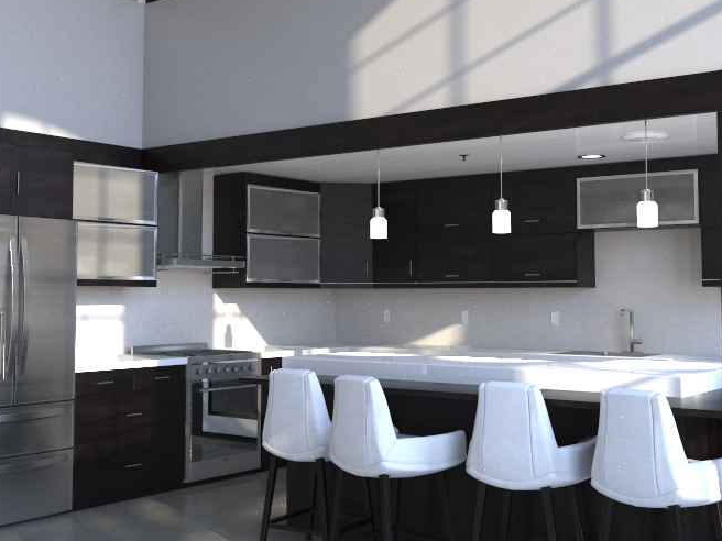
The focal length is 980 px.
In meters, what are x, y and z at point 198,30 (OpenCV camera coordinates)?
(-1.16, -1.72, 6.90)

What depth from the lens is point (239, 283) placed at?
25.0 feet

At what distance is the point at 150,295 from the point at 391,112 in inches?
99.9

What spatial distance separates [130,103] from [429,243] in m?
2.64

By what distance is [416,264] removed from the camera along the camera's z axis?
320 inches

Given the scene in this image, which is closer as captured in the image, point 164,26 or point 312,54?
point 312,54

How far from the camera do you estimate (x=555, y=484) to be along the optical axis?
4.07m

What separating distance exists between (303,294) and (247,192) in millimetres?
1403

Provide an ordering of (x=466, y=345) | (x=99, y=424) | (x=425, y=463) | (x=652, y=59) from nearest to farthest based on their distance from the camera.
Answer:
(x=425, y=463)
(x=652, y=59)
(x=99, y=424)
(x=466, y=345)

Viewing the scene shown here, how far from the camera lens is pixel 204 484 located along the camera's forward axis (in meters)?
6.84

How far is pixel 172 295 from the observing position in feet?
24.5

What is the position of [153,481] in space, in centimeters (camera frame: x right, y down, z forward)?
(-136, 138, 645)

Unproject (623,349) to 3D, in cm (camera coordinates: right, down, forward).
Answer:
(198, 59, 739)

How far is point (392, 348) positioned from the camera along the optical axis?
7909 mm

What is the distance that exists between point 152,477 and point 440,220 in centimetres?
310

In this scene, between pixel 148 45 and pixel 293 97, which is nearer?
pixel 293 97

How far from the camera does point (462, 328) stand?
8238mm

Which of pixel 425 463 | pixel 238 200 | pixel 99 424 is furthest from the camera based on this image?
pixel 238 200

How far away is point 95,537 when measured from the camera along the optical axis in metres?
5.35

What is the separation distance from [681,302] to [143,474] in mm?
3971

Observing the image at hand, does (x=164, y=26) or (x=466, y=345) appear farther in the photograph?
(x=466, y=345)

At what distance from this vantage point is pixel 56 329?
5.83 meters

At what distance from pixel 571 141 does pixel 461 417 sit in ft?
7.14
